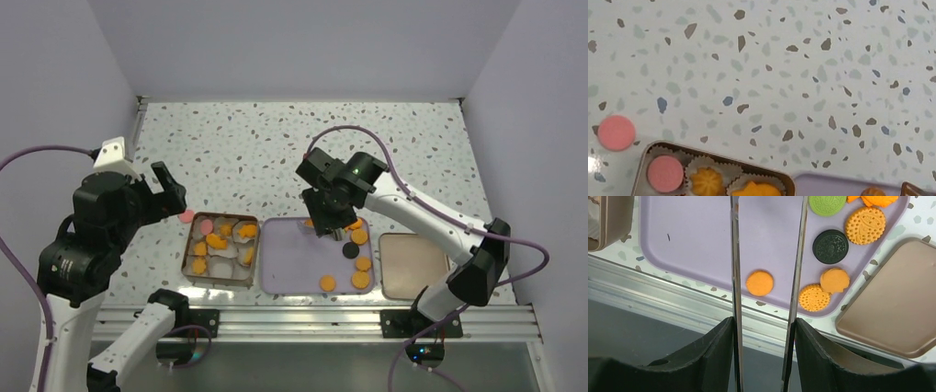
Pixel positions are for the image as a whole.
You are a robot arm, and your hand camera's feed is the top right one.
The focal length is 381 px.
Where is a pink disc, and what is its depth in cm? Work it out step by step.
Position in the image: (664, 171)
Opposite edges: (666, 155), (666, 192)
Size in pixels = 192 - 155 = 37 px
Real size ≈ 4.4 cm
Distance = focal length · real size / size in pixels = 381 · 4.4 / 37 = 45.3 cm
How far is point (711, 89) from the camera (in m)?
0.512
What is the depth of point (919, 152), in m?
0.574
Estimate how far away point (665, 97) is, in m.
0.494
